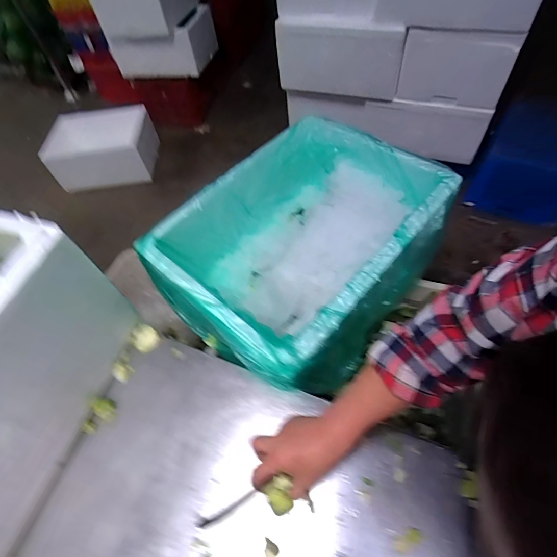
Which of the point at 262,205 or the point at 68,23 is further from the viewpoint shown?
the point at 68,23

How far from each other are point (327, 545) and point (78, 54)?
109.53 inches

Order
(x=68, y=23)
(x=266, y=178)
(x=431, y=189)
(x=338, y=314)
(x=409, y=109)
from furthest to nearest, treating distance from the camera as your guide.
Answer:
(x=68, y=23) > (x=409, y=109) > (x=266, y=178) > (x=431, y=189) > (x=338, y=314)

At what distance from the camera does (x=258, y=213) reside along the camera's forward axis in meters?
0.930

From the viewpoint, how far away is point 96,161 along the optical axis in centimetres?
206.9

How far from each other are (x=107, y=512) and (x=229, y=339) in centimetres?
29.5

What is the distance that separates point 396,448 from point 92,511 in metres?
0.445

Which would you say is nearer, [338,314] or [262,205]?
[338,314]

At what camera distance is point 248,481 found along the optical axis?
49.8 centimetres

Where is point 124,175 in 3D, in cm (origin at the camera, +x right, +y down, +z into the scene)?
(-91.4, -61.4, 207.4)

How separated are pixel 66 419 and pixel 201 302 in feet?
0.895

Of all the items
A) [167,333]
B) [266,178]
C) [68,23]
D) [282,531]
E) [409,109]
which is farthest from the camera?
[68,23]

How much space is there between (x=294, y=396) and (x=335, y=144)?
2.016 feet

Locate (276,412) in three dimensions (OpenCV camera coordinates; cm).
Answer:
(-0.3, 21.0, 54.6)

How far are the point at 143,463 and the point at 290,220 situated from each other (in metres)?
0.644

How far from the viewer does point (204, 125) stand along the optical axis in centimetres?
219.8

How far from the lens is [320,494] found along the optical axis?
47.8cm

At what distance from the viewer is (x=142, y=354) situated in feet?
2.051

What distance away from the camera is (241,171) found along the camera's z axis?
811 mm

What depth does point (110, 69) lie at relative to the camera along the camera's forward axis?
221.3 centimetres

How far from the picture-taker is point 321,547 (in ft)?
1.461

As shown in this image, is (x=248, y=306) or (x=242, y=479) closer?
(x=242, y=479)

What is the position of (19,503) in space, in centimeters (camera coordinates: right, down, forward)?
(-36.3, 31.5, 49.0)
